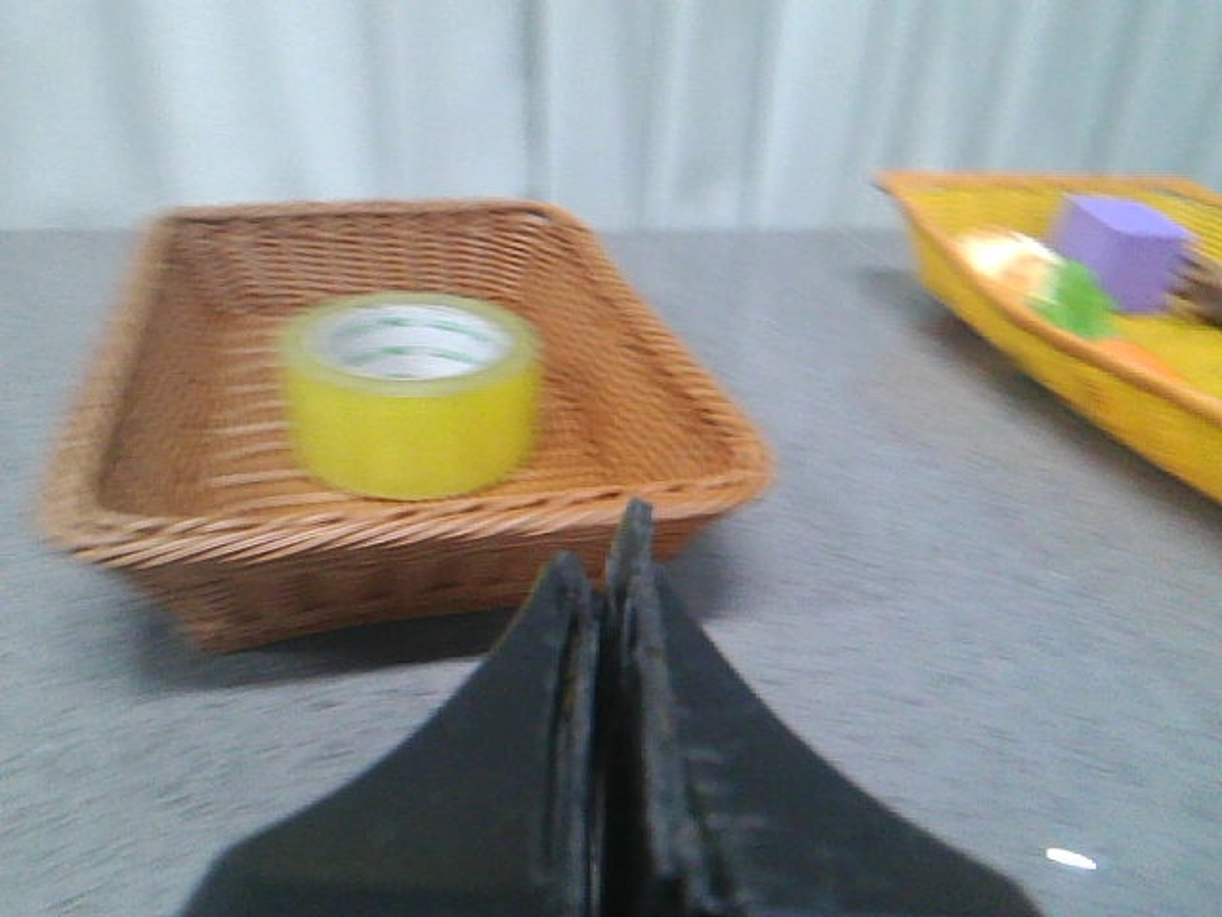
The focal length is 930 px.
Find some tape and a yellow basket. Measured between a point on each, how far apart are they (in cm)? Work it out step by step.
Tape: pixel (409, 386), depth ~ 37.1 cm
Yellow basket: pixel (1165, 419), depth ~ 43.7 cm
Gap across the image ~ 33.7 cm
Depth gap = 43.7 - 37.1 = 6.6 cm
Straight-line distance = sqrt(gap across the image**2 + depth gap**2) = sqrt(33.7**2 + 6.6**2) = 34.3 cm
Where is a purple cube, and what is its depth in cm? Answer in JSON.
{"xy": [1117, 237], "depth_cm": 62.1}
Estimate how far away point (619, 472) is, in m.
0.419
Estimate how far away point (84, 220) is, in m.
0.692
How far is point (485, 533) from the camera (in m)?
0.294
